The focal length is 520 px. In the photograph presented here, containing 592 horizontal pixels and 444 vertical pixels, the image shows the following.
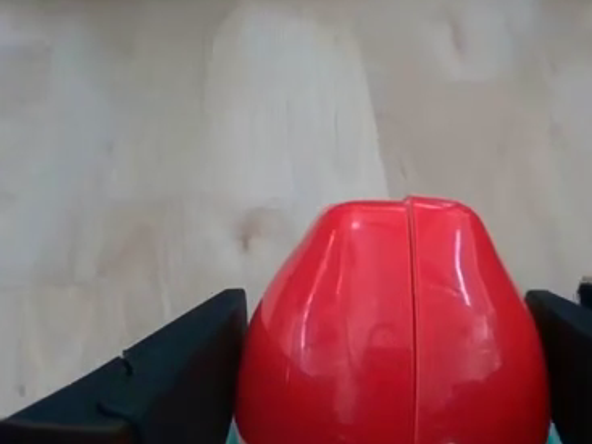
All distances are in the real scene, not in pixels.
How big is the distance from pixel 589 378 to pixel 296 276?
0.167 ft

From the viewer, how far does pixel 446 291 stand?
0.270 ft

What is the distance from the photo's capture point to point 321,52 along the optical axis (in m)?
0.315

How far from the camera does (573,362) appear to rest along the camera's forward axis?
8.4 centimetres

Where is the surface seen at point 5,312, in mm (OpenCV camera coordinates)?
(-125, 39, 237)

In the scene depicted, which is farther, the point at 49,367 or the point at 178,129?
the point at 178,129

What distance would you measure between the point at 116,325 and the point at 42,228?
0.067 metres

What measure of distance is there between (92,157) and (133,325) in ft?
0.329

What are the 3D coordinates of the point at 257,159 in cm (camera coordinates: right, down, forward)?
(-1.9, -3.2, 27.4)

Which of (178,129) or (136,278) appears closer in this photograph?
(136,278)

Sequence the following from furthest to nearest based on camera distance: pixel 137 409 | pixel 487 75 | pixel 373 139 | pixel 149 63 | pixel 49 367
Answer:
pixel 149 63 > pixel 487 75 > pixel 373 139 > pixel 49 367 > pixel 137 409

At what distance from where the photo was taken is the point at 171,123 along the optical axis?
29.1 centimetres

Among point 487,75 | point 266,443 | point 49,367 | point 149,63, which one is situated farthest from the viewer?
point 149,63

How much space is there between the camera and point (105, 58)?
32.3 cm

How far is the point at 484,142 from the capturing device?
0.269 meters

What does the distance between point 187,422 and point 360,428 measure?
2.5 cm

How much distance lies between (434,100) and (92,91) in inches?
7.64

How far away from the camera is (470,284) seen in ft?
0.274

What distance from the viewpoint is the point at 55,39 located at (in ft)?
1.101

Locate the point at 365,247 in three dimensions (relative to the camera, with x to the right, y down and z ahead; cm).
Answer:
(1.2, 0.4, 8.8)

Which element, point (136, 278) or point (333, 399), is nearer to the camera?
point (333, 399)

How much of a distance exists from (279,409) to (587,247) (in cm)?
20.4

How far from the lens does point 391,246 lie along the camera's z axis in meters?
0.087
